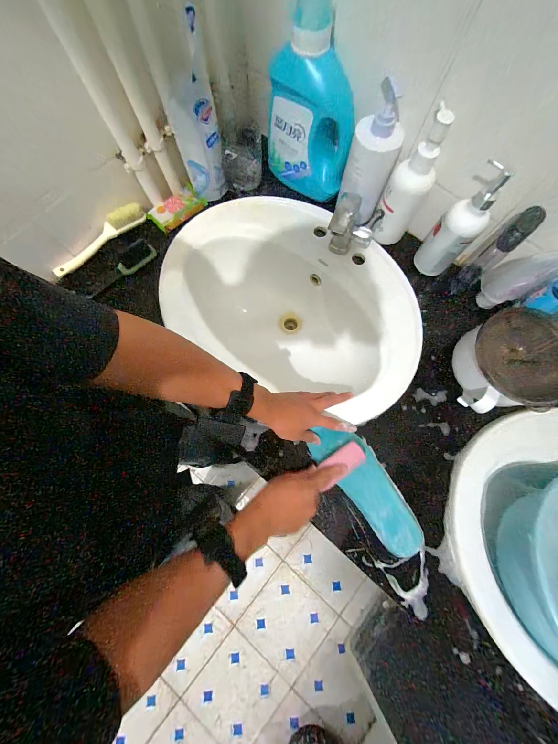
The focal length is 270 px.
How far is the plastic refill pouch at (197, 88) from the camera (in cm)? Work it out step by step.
Endpoints: (174, 0), (209, 202)
True size ≈ 38.0 cm
Apparent size = √((209 - 174)² + (202 - 0)²) = 205 px
Distance from the camera = focal length × true size / apparent size = 270 × 38.0 / 205 = 50.0 cm
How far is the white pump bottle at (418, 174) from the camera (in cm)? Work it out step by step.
Endpoints: (452, 111), (376, 241)
True size ≈ 26.7 cm
Apparent size = √((452 - 376)² + (241 - 111)²) = 151 px
Distance from the camera = focal length × true size / apparent size = 270 × 26.7 / 151 = 47.7 cm
